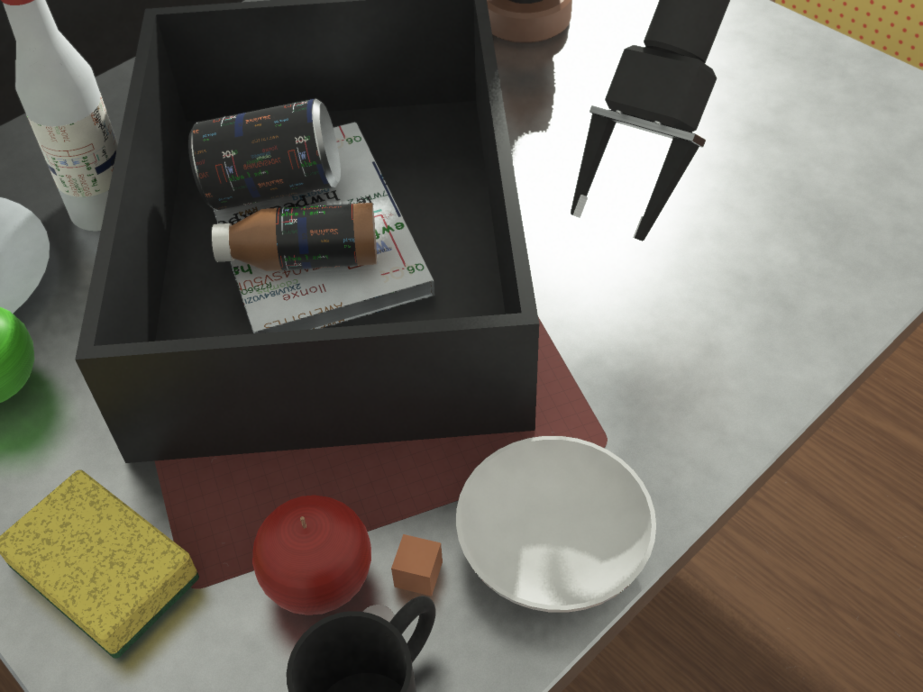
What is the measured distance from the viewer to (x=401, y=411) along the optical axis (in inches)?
29.87

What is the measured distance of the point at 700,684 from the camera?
1316 mm

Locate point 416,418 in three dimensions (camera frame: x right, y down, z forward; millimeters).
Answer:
(-32, 52, 767)

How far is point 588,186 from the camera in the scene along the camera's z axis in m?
0.779

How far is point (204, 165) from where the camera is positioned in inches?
34.04

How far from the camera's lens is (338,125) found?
3.340 ft

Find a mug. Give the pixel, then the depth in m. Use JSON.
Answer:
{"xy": [360, 651], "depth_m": 0.647}

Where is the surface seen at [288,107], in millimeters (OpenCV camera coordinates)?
(-140, -194, 873)

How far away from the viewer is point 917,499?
147.3cm

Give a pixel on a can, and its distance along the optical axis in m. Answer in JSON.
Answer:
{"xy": [264, 154], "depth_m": 0.861}

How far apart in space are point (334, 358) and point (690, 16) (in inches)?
13.00

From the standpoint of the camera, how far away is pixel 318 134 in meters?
0.858

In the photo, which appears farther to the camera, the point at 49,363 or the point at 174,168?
the point at 174,168

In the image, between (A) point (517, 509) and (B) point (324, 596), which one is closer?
(B) point (324, 596)

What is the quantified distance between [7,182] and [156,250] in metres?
0.212

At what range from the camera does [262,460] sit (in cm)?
77.9

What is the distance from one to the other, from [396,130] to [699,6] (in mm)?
367

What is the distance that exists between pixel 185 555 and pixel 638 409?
13.38 inches
